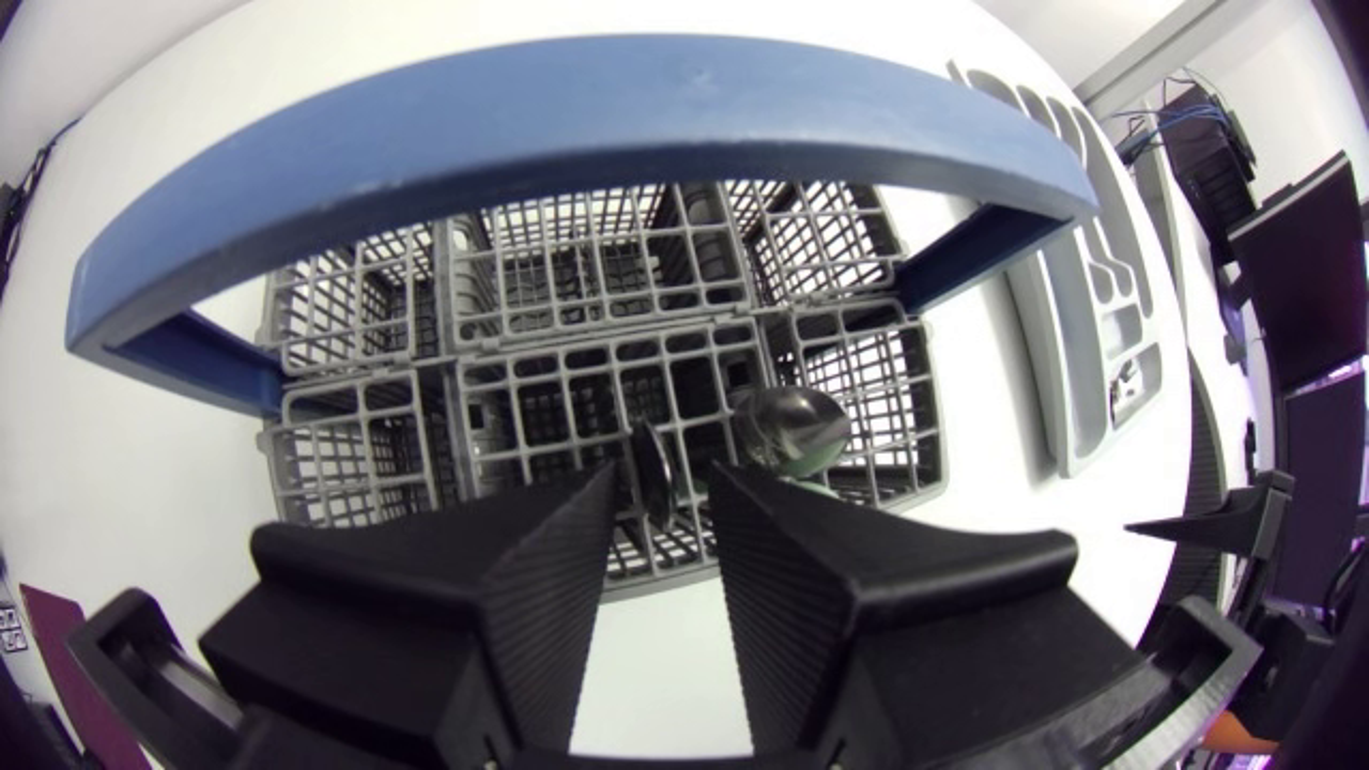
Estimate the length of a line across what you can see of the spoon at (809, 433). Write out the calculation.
Actual span: about 3.1 cm
Edges: (736, 433), (850, 433)
Span in pixels = 850 - 736 = 114 px
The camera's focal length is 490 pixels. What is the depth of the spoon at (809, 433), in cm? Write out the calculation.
Depth = focal length * actual span / span in pixels = 490 * 3.1 / 114 = 13.3 cm
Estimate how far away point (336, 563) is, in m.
0.039
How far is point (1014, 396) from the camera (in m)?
0.307
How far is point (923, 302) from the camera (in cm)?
14.8
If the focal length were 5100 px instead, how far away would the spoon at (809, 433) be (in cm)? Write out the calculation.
Depth = focal length * actual span / span in pixels = 5100 * 3.1 / 114 = 138.7 cm
